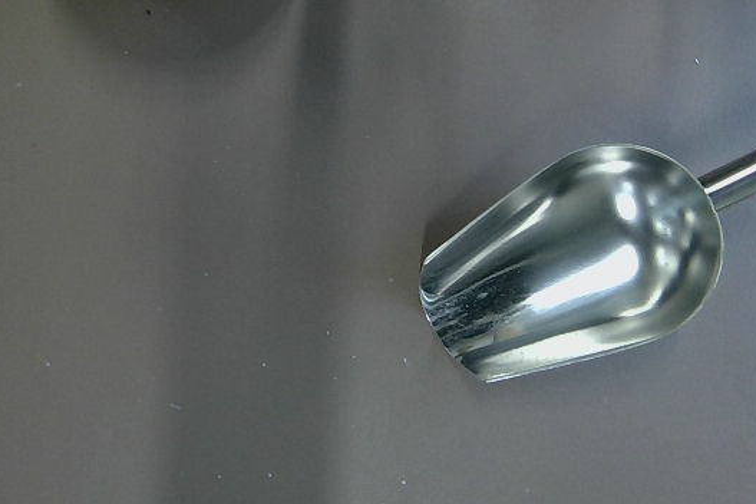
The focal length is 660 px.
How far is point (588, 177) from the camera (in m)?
0.326
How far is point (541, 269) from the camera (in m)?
0.333
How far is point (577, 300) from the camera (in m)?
0.331
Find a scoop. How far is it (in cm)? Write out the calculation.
Pixel: (574, 263)
Endpoints: (622, 146), (671, 330)
Apparent size = sqrt((671 - 622)**2 + (330 - 146)**2) = 190 px
Real size ~ 9.1 cm
Distance from the camera = focal length * real size / apparent size = 660 * 9.1 / 190 = 31.6 cm
